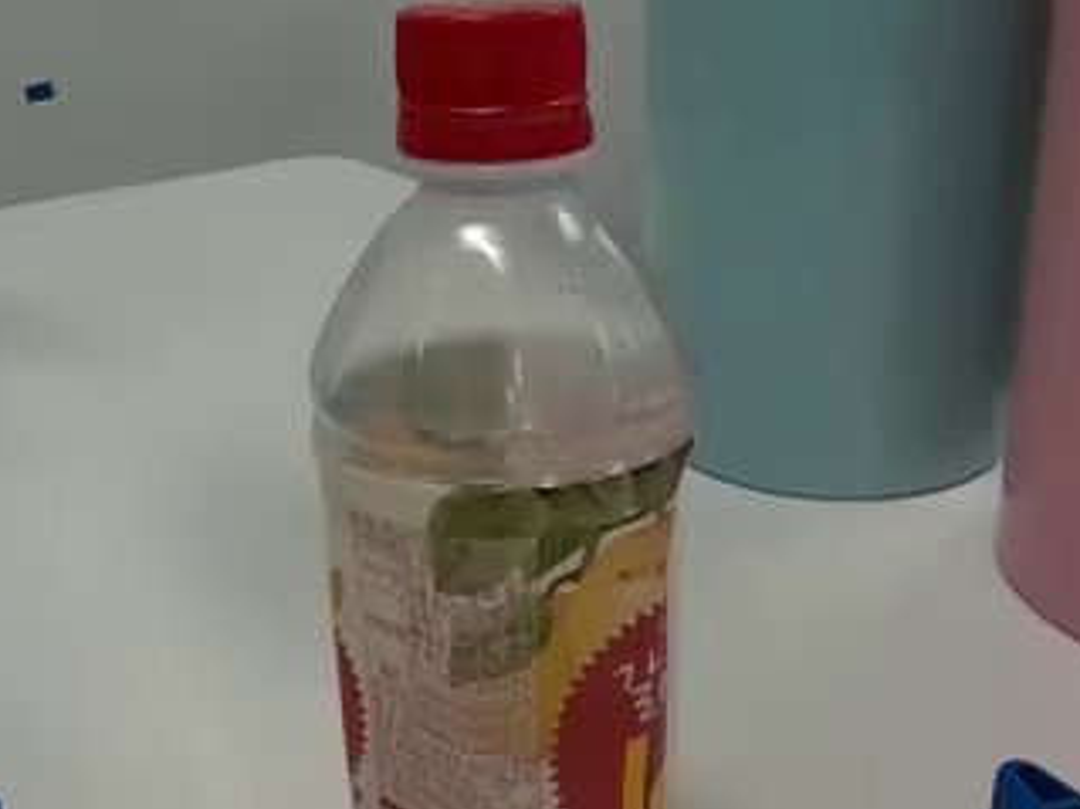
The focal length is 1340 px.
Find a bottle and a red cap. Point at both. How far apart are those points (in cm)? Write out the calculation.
Bottle: pixel (502, 441), depth ≈ 20.5 cm
Red cap: pixel (455, 79), depth ≈ 19.9 cm
Difference in the image plane ≈ 5.5 cm
Depth difference = 20.5 − 19.9 = 0.6 cm
Straight-line distance = √(difference in the image plane² + depth difference²) = √(5.5² + 0.6²) = 5.5 cm
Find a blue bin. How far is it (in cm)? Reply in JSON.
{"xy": [841, 116], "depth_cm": 44.0}
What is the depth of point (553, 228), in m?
0.21
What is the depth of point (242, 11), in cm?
153.4
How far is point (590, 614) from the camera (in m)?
0.22
